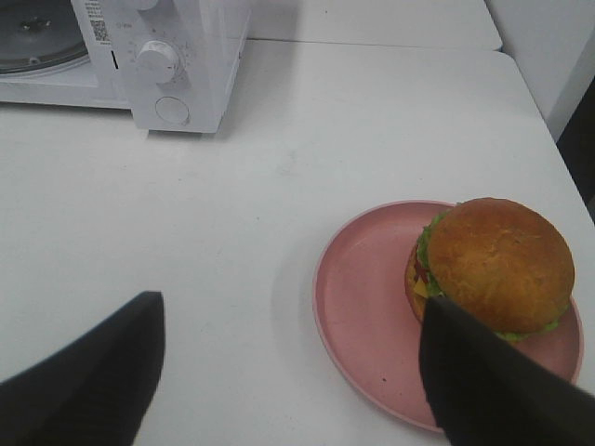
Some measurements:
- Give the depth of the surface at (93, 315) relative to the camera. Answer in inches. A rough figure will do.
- about 15 inches
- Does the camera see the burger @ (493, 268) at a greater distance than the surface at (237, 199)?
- no
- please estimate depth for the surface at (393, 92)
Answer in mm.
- about 606 millimetres
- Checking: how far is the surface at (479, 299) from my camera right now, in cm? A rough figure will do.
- about 32 centimetres
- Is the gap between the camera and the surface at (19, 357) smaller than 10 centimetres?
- no
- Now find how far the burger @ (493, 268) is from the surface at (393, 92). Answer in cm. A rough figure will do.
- about 35 centimetres
